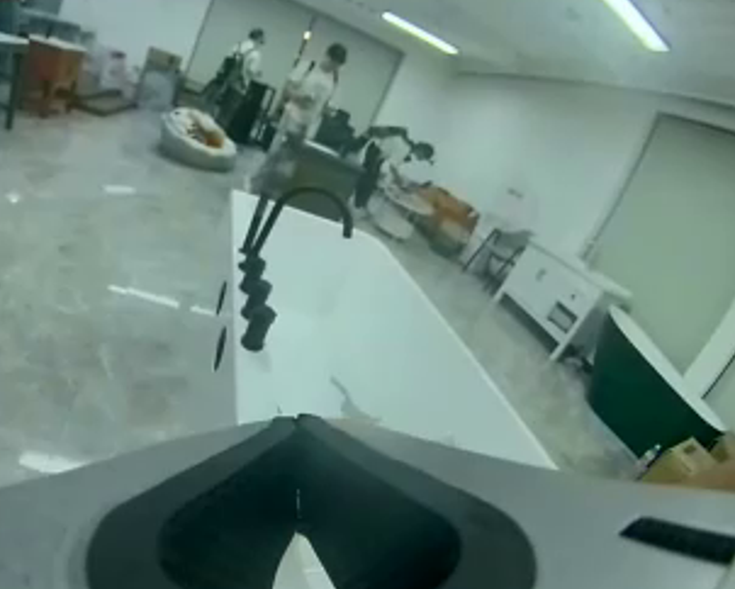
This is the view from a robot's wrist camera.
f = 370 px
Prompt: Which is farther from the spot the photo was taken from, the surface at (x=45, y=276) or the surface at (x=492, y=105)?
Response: The surface at (x=492, y=105) sits farther back.

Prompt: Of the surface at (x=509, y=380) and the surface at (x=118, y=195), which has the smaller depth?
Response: The surface at (x=118, y=195) is closest.

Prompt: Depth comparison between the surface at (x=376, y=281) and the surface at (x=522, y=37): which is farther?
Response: The surface at (x=522, y=37), by depth.

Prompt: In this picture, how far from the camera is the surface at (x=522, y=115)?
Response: Approximately 4.65 meters.

